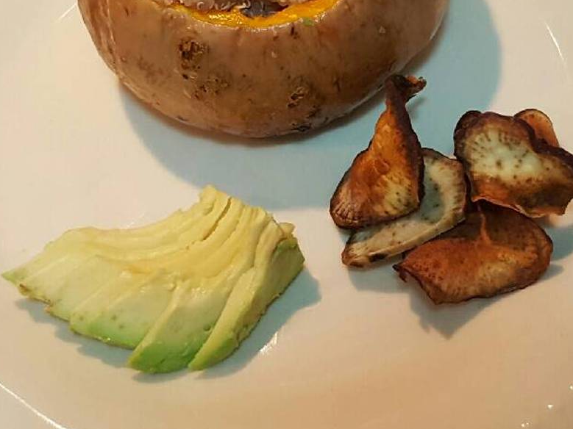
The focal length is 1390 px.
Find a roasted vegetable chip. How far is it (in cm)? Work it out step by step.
Location: (480, 256)
Edges: (400, 278), (548, 238)
Span in pixels = sqrt((548 - 400)^2 + (278 - 238)^2) = 153 px
Physical span ≈ 4.2 cm
Distance = focal length * physical span / span in pixels = 1390 * 4.2 / 153 = 38.2 cm
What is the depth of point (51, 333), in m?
0.398
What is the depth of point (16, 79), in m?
0.464
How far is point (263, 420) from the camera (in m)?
0.374
